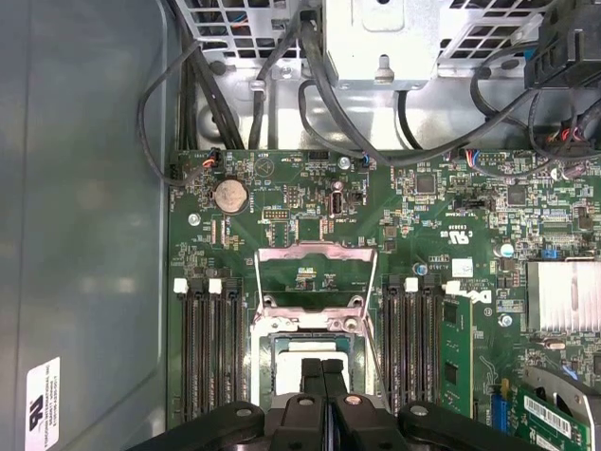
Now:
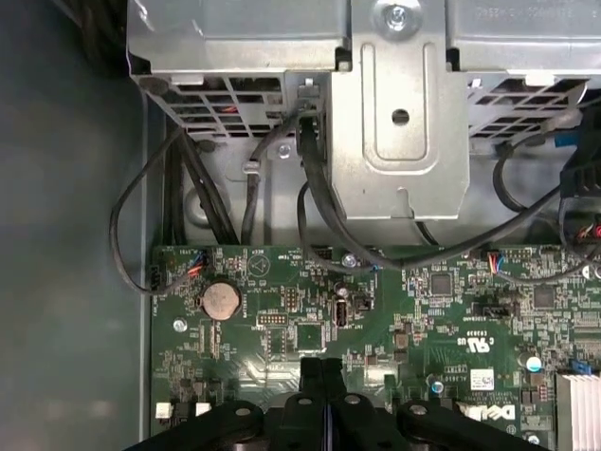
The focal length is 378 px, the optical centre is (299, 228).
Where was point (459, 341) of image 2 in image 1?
[441, 233]
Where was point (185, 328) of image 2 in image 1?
[198, 222]
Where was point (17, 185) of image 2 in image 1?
[74, 35]
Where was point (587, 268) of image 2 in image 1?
[555, 170]
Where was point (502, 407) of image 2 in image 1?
[480, 292]
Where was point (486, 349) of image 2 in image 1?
[466, 241]
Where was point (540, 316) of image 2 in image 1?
[514, 212]
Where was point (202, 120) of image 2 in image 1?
[216, 32]
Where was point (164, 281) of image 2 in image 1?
[181, 178]
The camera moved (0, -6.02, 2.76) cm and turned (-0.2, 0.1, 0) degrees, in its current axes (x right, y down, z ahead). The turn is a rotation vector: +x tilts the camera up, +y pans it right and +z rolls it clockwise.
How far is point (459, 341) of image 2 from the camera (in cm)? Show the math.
Same point in image 1: (441, 233)
Lens distortion: small
Without the rotation = (441, 233) rotated by (0.2, -0.1, 0) degrees = (440, 232)
Disparity in y = 232 - 341 = -109 px
Pixels from centre = 232 - 228 = 4 px
Depth = (focal length * move down - pixels from centre * move ahead) / disparity = (378 * (-6.02) - 4 * 2.76) / (-109) = (-2275.56 - 11.04) / (-109) = -2286.6 / (-109) = 21.0 cm
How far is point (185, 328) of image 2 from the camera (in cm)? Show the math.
Same point in image 1: (198, 222)
Lens distortion: small
Without the rotation = (198, 222) rotated by (0.2, -0.1, 0) degrees = (197, 221)
Disparity in y = 221 - 328 = -107 px
Pixels from centre = 221 - 228 = -7 px
Depth = (focal length * move down - pixels from centre * move ahead) / disparity = (378 * (-6.02) - (-7) * 2.76) / (-107) = (-2275.56 - (-19.32)) / (-107) = -2256.24 / (-107) = 21.1 cm
